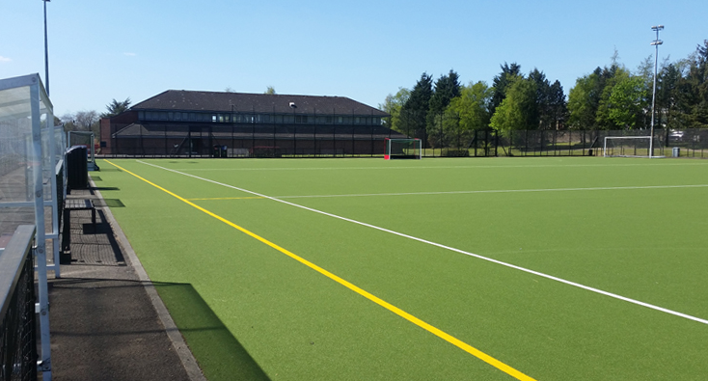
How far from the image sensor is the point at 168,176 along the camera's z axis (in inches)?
1029

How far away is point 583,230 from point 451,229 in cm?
255

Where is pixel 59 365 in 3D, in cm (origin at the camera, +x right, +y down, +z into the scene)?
(-225, 134, 436)

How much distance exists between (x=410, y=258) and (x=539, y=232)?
11.6 ft

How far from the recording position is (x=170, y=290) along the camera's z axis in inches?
256

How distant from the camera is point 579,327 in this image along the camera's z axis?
530 centimetres

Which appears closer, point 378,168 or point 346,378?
point 346,378

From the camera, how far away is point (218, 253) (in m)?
8.61

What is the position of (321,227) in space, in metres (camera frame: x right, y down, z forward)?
(-0.63, 0.72, 11.15)

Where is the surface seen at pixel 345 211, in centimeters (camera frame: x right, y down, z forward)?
(-19, 51, 1357)

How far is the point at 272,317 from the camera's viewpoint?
5.55m

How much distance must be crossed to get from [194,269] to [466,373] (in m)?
4.48

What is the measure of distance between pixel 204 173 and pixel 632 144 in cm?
4996

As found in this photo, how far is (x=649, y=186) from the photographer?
2121cm

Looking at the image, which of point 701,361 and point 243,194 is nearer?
point 701,361

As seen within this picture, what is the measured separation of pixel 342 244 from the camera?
9.32m

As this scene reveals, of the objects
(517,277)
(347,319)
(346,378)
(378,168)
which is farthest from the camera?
(378,168)

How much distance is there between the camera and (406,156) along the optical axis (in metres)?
55.7

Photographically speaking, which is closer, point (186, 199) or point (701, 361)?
point (701, 361)

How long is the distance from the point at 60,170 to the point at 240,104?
68.2 meters

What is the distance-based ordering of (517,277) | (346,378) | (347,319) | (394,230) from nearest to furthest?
(346,378)
(347,319)
(517,277)
(394,230)

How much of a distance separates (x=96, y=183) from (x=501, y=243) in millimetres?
16647

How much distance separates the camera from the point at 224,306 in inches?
234
